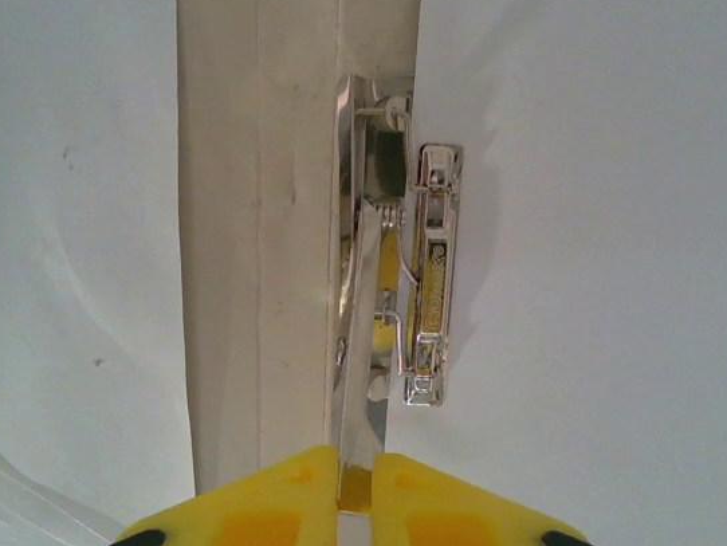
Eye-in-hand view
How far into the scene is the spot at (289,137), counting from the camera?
13.2 cm.
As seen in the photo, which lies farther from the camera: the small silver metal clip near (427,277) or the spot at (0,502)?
The spot at (0,502).
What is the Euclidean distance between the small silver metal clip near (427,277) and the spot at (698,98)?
7.8 cm.
